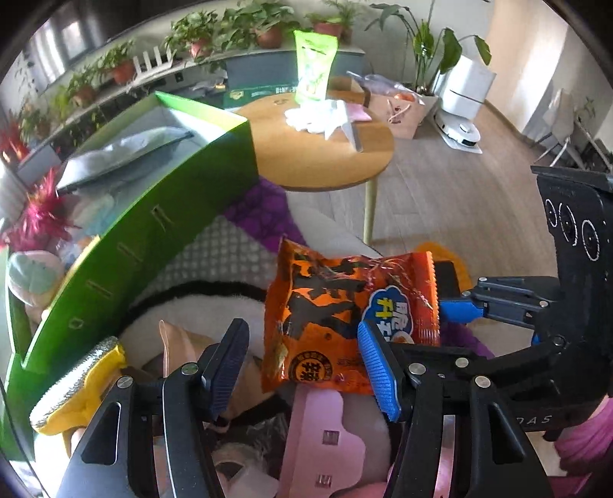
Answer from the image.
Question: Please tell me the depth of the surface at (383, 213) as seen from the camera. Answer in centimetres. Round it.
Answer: 86 centimetres

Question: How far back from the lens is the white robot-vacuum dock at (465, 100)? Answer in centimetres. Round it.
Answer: 94 centimetres

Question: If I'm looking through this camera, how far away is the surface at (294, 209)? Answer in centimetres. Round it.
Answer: 20 centimetres

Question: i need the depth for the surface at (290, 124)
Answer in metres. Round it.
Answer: 0.43 metres

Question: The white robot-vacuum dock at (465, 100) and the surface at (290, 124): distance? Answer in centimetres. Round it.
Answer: 134 centimetres

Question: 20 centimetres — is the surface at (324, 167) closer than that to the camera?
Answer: No

